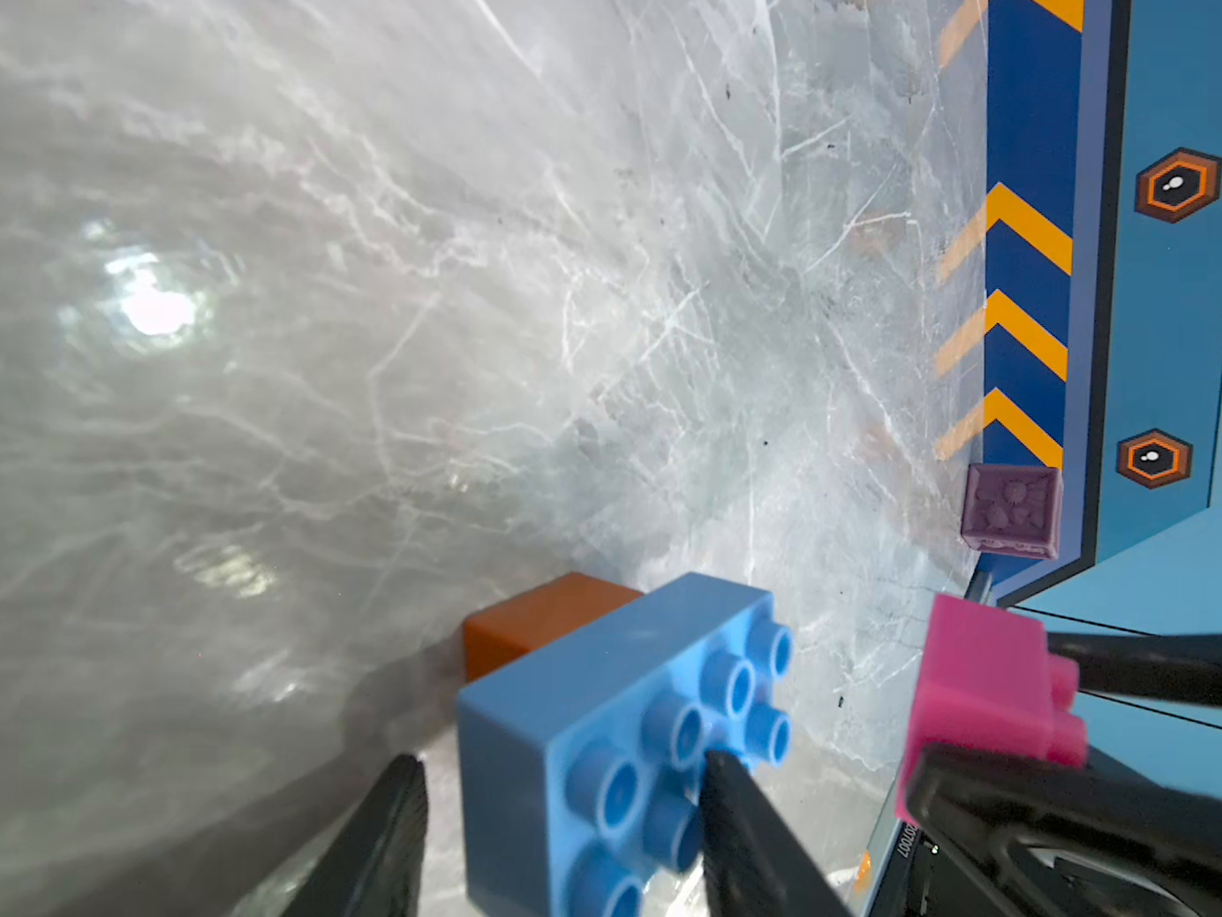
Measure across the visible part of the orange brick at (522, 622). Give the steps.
True size ~ 3.3 cm
Endpoints: (464, 652), (607, 581)
Apparent size = sqrt((607 - 464)**2 + (652 - 581)**2) = 160 px
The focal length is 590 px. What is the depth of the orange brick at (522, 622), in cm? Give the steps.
Depth = focal length * true size / apparent size = 590 * 3.3 / 160 = 12.2 cm
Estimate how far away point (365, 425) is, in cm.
9.4
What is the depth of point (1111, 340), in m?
0.479
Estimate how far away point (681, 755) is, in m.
0.089
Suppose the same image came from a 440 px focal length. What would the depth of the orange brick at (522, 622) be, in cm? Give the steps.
Depth = focal length * true size / apparent size = 440 * 3.3 / 160 = 9.1 cm
